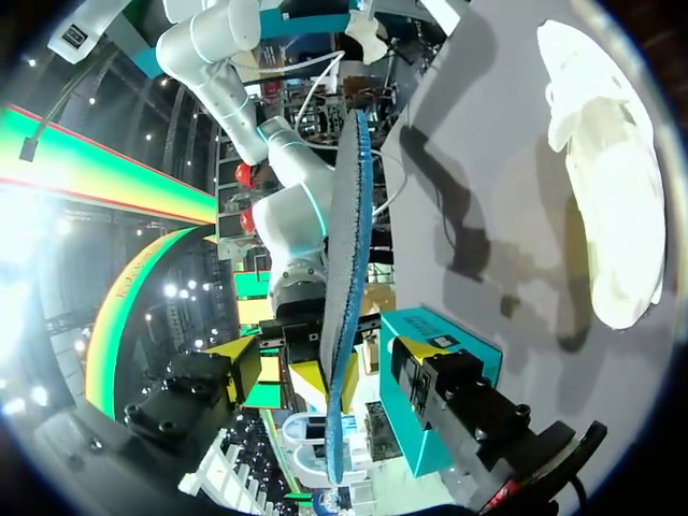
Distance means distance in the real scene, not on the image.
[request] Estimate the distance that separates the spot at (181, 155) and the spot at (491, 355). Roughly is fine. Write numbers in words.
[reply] Twenty-two feet.
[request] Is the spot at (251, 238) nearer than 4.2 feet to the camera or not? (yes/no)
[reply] No.
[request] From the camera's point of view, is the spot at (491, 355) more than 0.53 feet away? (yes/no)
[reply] Yes.
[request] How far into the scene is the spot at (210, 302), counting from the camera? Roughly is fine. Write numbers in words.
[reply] Twenty feet.
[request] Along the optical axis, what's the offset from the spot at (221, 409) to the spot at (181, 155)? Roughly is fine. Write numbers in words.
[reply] Fifteen feet.
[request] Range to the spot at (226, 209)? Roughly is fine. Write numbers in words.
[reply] Seven feet.
